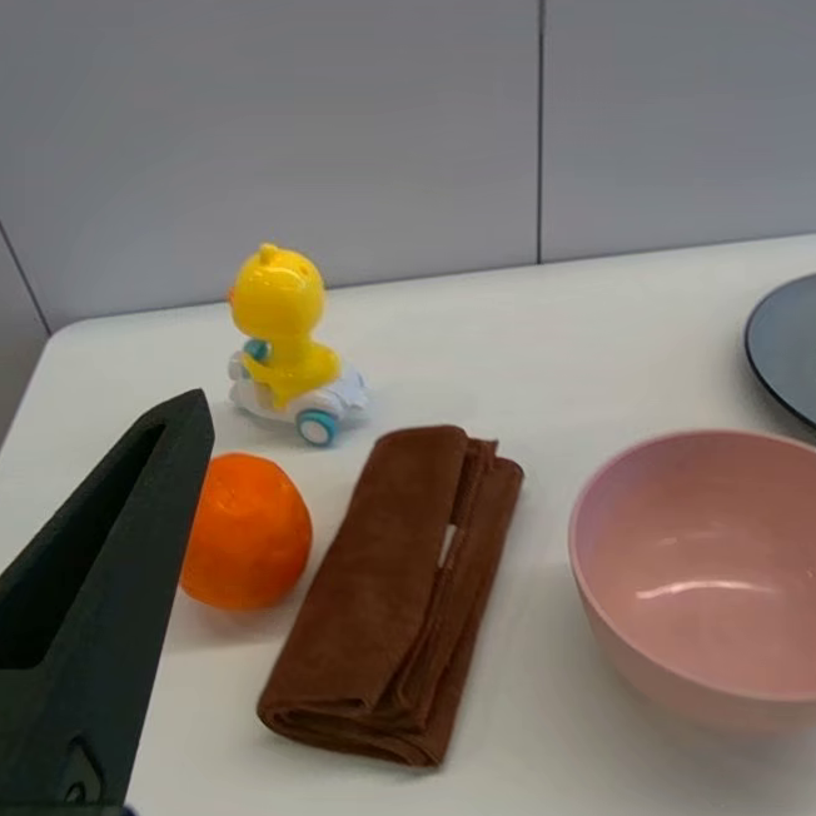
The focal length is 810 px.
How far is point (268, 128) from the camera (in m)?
0.570
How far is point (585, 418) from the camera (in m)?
0.519
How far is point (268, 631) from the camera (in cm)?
41.1
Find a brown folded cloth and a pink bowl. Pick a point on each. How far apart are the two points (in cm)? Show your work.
Brown folded cloth: at (391, 600), depth: about 37.8 cm
Pink bowl: at (730, 581), depth: about 39.9 cm
Difference across the image: about 16.6 cm
Depth difference = 39.9 - 37.8 = 2.1 cm
Straight-line distance = sqrt(difference across the image^2 + depth difference^2) = sqrt(16.6^2 + 2.1^2) = 16.7 cm
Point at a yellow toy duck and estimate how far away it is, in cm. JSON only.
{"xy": [284, 344], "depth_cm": 48.2}
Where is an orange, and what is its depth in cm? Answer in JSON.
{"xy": [245, 533], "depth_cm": 38.0}
